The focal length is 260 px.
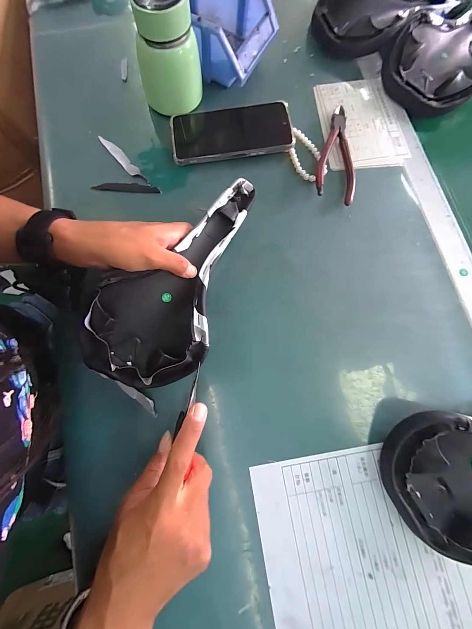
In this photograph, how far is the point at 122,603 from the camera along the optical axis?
0.199m

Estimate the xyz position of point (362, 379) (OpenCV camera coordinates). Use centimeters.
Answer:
(14.8, 7.2, 33.6)

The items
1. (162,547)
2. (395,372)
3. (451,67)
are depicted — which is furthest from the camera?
(451,67)

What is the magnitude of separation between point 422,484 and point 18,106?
807mm

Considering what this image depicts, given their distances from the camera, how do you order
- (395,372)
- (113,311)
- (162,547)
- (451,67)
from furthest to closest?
(451,67) > (395,372) > (113,311) > (162,547)

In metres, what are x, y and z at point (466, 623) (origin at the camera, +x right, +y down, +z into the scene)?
(0.224, 0.300, 0.314)

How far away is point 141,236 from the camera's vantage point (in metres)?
0.235

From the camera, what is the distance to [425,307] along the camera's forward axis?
34.7 centimetres

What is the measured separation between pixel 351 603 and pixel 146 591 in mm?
221

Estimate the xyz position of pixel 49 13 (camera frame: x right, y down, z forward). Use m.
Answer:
(-0.309, -0.499, 0.357)

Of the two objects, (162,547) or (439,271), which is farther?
(439,271)

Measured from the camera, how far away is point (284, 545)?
1.006 ft

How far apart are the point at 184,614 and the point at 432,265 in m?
0.479

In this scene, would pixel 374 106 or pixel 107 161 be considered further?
pixel 374 106

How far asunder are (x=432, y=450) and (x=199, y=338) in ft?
0.830

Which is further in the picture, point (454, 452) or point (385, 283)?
point (385, 283)

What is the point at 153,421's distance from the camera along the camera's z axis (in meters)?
0.315

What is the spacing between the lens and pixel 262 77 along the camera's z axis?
0.364 m

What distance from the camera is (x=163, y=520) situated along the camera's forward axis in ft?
0.675

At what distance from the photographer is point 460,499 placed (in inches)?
11.84

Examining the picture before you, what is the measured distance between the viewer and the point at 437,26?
1.206 feet

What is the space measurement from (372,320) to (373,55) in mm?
413

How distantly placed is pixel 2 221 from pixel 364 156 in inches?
17.71
